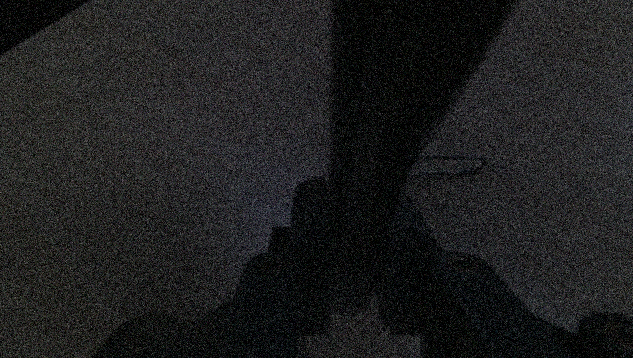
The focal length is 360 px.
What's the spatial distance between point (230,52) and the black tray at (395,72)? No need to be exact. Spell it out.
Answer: three hundred millimetres
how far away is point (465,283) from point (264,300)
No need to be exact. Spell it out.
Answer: thirty-seven millimetres
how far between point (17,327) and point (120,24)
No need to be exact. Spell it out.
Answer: three hundred twenty-eight millimetres
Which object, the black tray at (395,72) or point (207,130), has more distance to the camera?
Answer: point (207,130)
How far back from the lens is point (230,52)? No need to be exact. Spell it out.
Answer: three hundred twenty-one millimetres
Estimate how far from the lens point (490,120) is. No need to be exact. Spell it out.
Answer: two hundred twenty millimetres
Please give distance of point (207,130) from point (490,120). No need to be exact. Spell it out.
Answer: one hundred ninety-one millimetres
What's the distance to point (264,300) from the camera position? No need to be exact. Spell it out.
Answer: sixty-two millimetres
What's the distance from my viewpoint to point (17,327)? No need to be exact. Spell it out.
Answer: one hundred ninety-eight millimetres
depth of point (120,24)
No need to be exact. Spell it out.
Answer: four hundred millimetres
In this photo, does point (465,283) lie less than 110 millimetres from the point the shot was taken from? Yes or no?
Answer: yes
